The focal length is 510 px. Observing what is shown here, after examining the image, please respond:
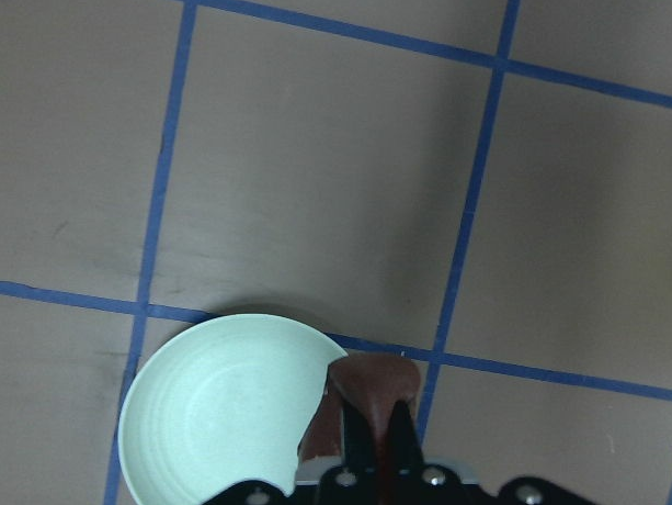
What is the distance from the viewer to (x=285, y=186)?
15.70 inches

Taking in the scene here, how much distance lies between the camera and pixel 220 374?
1.342 ft

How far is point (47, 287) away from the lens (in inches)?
15.55

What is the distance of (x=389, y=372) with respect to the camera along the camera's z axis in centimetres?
16.5

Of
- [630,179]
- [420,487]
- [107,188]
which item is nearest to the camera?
[420,487]

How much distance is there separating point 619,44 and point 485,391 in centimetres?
30.2

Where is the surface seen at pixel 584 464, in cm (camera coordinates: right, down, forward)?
(21.8, 18.6, 44.2)

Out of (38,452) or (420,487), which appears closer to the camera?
(420,487)

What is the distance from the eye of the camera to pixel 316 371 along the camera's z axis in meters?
0.411

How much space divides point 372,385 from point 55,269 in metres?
0.330

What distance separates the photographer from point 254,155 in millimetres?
395

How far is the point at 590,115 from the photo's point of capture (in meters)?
0.408

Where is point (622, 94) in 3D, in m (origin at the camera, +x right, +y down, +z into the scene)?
(0.231, -0.127, 0.408)

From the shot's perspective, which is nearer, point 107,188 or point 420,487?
point 420,487

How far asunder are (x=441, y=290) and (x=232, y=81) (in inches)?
9.17

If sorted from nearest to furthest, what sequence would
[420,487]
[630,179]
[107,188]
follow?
[420,487], [107,188], [630,179]

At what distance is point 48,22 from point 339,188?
24.8 cm

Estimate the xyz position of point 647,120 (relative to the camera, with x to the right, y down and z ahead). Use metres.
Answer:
(0.254, -0.108, 0.412)

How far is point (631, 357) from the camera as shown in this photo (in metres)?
0.434

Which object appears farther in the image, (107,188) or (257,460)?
(257,460)

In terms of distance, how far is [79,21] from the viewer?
376 millimetres

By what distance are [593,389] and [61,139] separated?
18.80 inches

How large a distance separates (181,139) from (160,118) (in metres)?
0.022
